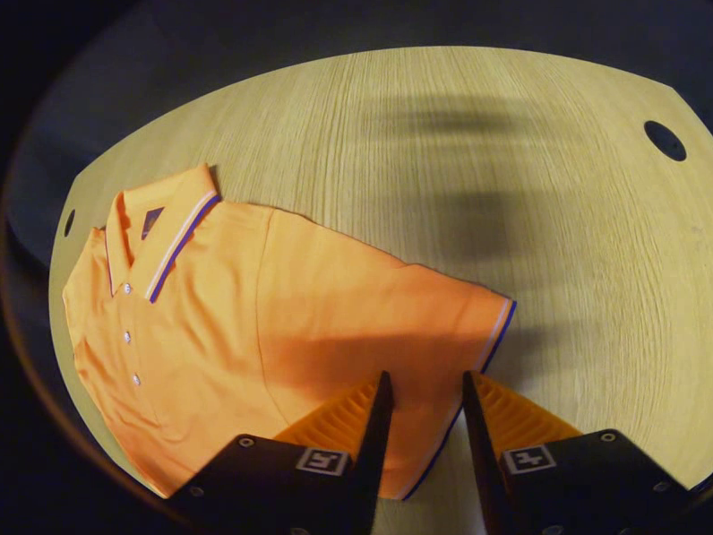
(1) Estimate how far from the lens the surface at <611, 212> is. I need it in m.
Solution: 0.119 m
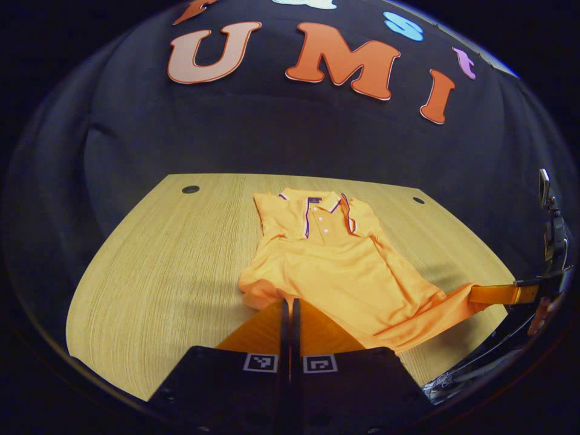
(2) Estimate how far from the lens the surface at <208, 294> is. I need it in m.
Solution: 0.256 m
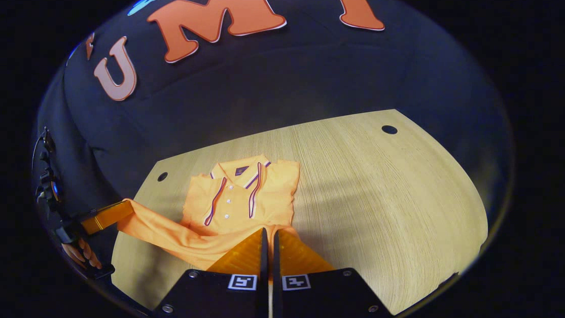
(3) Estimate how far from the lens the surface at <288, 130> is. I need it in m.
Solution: 0.530 m
